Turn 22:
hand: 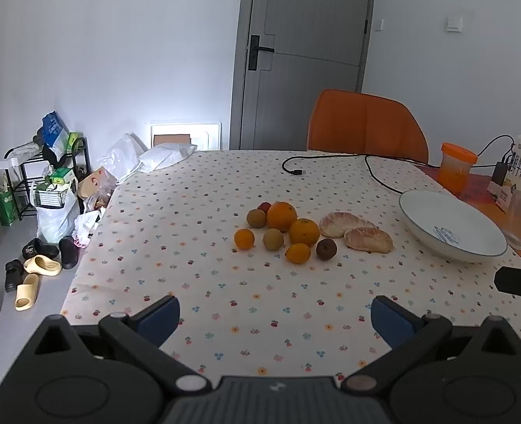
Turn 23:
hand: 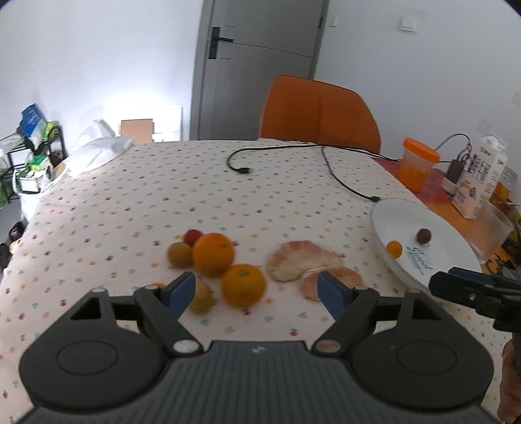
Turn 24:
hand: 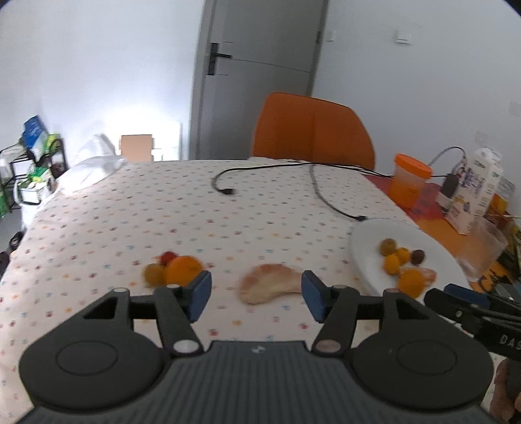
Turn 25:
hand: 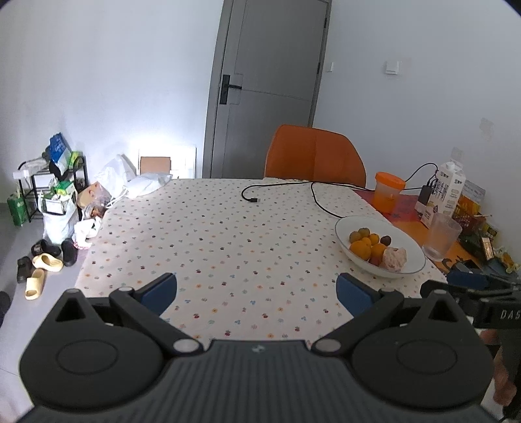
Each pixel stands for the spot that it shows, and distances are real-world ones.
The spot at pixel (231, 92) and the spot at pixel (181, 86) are 39 centimetres apart.
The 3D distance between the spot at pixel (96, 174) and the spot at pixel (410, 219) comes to 191 centimetres.
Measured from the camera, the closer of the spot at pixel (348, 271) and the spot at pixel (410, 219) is the spot at pixel (348, 271).
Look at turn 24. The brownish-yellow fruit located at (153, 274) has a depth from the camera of 23 centimetres.
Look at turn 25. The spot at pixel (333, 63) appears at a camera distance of 158 centimetres.
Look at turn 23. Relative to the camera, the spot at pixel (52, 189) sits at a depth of 29 centimetres.
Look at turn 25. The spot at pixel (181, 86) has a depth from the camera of 156 centimetres.
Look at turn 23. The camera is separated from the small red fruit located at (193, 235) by 24 centimetres.
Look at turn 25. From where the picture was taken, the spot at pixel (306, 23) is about 150 centimetres away.
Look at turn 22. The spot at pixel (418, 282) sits 32 centimetres from the camera.
